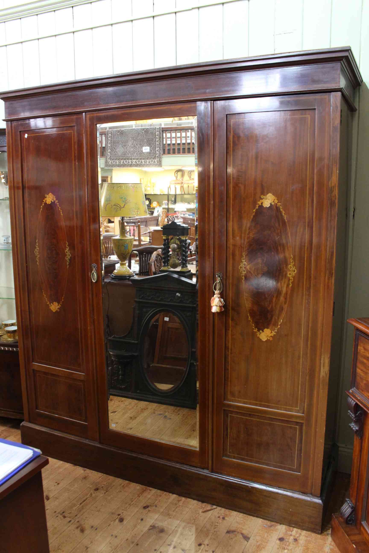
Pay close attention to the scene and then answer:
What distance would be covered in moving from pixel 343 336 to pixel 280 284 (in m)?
0.66

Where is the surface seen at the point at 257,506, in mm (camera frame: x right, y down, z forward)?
(343, 1079, 2066)

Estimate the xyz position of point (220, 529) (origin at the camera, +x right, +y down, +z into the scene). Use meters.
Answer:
(0.16, 1.15, 2.00)

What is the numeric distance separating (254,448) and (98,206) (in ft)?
4.50

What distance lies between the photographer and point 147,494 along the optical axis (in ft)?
7.35

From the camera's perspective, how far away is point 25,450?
1.47 meters

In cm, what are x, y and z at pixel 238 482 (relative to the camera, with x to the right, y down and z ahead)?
(26, 98, 209)

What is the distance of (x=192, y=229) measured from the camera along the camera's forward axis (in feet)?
6.61

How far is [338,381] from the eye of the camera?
234 cm

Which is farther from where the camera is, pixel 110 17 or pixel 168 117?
pixel 110 17

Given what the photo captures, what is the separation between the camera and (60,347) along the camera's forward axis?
2.41 meters

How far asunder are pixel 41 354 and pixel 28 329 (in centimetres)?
16

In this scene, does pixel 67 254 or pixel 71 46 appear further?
pixel 71 46

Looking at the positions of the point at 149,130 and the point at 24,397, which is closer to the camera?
the point at 149,130

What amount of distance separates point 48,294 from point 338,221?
1.51m

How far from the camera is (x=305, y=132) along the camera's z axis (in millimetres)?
1763

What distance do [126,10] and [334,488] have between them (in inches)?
112

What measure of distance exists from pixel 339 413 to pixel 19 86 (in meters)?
2.84

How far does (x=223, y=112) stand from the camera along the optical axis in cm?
187

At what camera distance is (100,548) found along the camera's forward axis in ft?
6.25

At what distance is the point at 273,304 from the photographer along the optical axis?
191 cm
